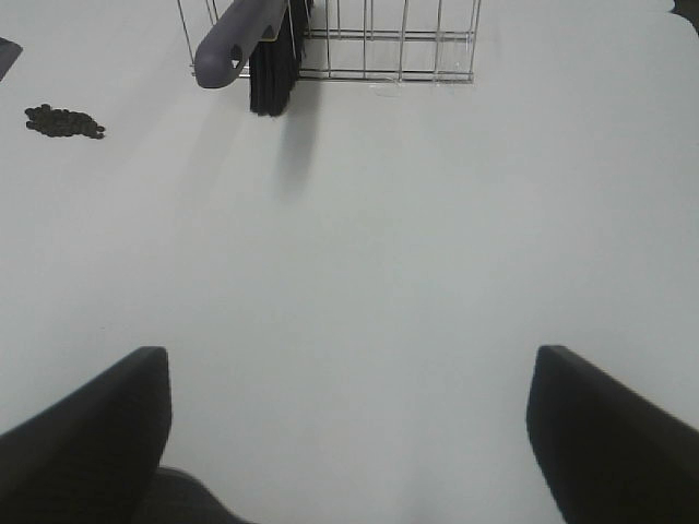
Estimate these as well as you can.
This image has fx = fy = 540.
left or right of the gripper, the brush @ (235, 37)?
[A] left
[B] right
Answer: A
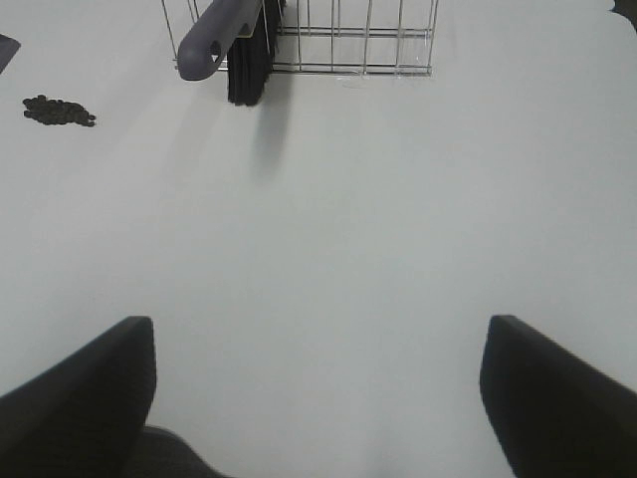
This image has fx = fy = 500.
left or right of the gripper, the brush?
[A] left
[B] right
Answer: A
